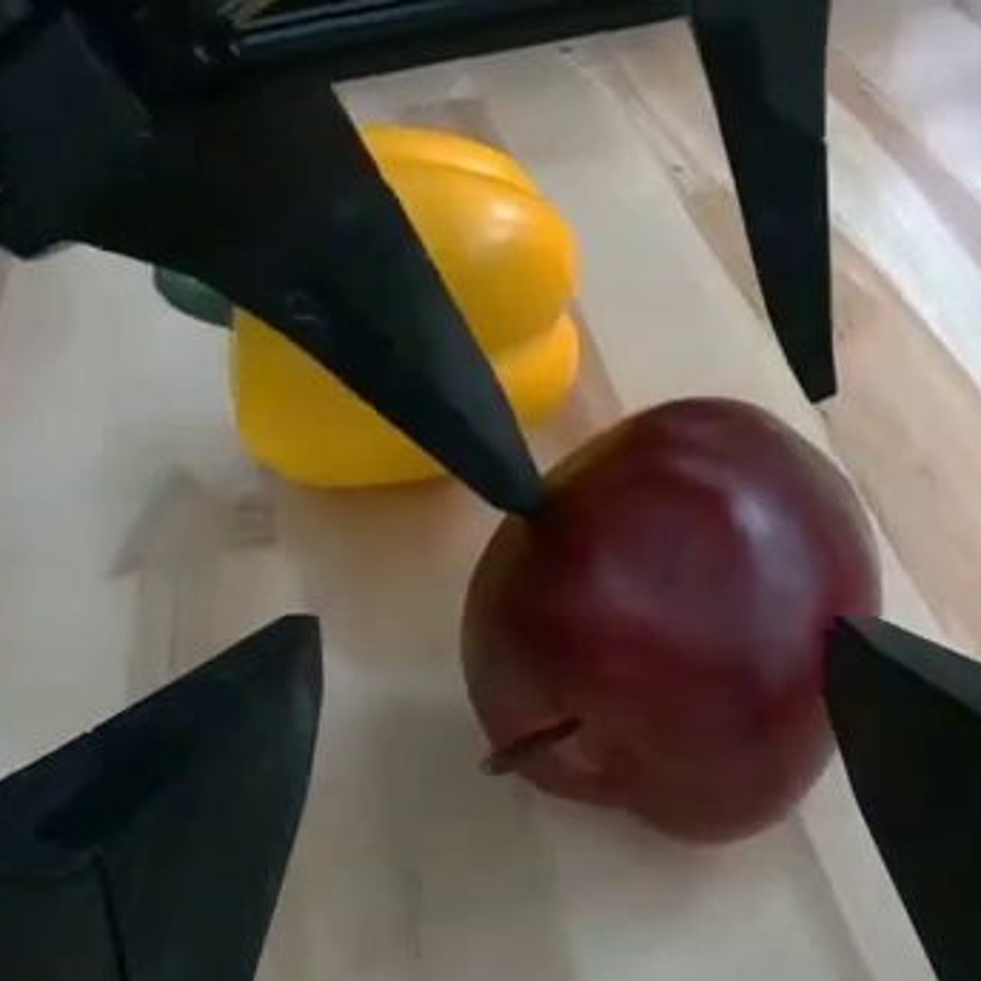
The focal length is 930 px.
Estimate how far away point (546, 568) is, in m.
0.139
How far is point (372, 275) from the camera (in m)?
0.125
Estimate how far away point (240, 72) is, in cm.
11.9
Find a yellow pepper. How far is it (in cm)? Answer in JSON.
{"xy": [480, 252], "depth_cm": 18.4}
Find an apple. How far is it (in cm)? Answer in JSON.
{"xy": [671, 617], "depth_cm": 13.2}
